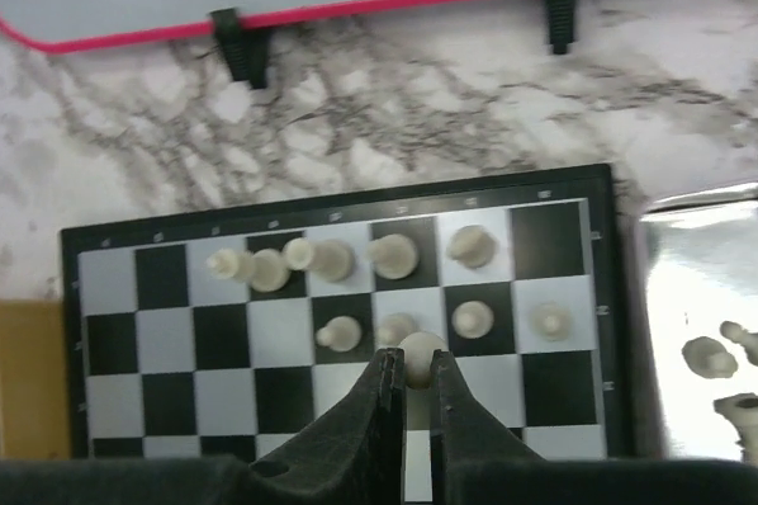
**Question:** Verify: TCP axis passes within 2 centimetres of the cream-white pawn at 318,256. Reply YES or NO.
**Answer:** NO

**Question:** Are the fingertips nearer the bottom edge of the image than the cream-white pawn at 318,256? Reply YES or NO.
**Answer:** YES

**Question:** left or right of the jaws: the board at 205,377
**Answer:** left

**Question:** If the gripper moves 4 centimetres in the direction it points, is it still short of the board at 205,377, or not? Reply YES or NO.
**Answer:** YES

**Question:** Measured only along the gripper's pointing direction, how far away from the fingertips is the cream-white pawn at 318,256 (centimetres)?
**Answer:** 7.5

